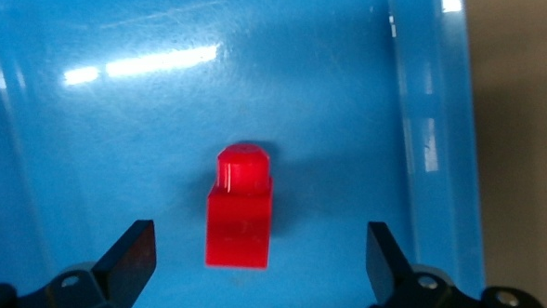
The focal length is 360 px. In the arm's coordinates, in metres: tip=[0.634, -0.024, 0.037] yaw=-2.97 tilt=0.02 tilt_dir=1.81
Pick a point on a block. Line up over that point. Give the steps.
Block: at (240, 207)
Spot straight below the gripper: (262, 233)
Error right in the picture ≈ -0.010 m
Error up in the picture ≈ 0.013 m
Picture right, in the arm's axes = (cos(yaw), sin(yaw)) = (cos(-2.97), sin(-2.97)) = (-0.985, -0.171)
Picture up, in the arm's axes = (-sin(yaw), cos(yaw)) = (0.171, -0.985)
Move = error right × picture right + error up × picture up = -0.010 × (-0.985, -0.171) + 0.013 × (0.171, -0.985) = (0.012, -0.011) m
New position = tip + move = (0.634, -0.024) + (0.012, -0.011) = (0.646, -0.035) m
Length of the move = √(0.012² + (-0.011)²) = 0.016 m
Lined up before the move (within 0.02 m)? 0.016 < 0.02, so yes
